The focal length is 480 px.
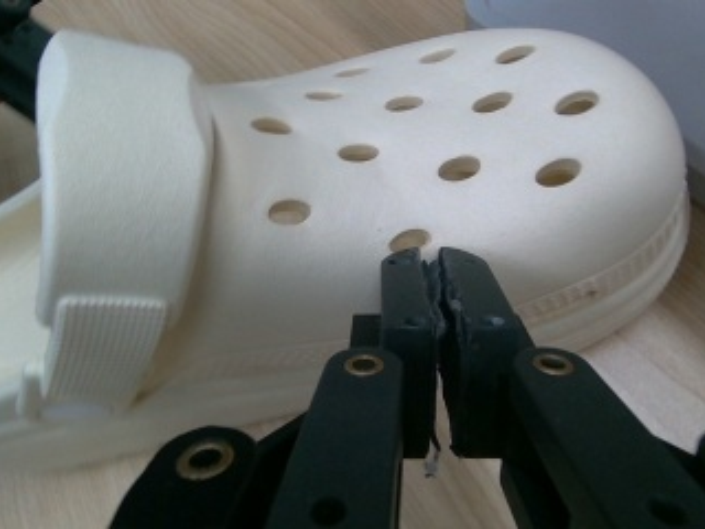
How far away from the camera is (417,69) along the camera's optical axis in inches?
6.57

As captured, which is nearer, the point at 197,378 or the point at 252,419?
the point at 197,378

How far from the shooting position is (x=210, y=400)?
127 mm

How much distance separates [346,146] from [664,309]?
0.109 metres

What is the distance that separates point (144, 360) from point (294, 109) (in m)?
0.087

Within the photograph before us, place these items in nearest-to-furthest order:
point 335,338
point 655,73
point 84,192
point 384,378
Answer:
1. point 384,378
2. point 84,192
3. point 335,338
4. point 655,73

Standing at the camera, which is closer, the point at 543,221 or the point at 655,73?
the point at 543,221

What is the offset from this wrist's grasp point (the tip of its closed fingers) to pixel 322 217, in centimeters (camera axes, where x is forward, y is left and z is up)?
(0.0, 2.5, 1.7)

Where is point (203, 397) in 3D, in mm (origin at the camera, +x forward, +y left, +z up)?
(126, 38, -34)

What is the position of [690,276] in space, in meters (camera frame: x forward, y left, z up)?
(0.143, -0.108, -0.004)

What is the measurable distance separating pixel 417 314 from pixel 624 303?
0.078m

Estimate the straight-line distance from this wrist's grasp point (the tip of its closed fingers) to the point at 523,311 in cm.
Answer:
2.5

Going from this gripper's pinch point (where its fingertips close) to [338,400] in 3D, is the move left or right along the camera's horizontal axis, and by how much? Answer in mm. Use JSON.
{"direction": "left", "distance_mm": 20}

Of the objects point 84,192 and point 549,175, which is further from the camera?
point 549,175

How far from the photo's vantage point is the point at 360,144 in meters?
0.135

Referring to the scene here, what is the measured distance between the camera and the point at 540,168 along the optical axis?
0.378ft

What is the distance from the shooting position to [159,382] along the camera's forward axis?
0.119 metres

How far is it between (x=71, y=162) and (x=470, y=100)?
107 mm

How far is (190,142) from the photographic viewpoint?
0.385ft

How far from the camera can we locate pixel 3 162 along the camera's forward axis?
0.906 feet

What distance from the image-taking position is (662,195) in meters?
0.110

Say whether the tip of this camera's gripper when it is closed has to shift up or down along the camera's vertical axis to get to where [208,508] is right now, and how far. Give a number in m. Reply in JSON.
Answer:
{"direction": "down", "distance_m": 0.019}

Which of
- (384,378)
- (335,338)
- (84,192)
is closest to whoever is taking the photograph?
(384,378)

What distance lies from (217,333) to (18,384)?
4.2 cm

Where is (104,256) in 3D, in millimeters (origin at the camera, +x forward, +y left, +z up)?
(91, 45, 1)

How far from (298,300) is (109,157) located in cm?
5.3

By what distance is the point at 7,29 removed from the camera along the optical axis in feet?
0.539
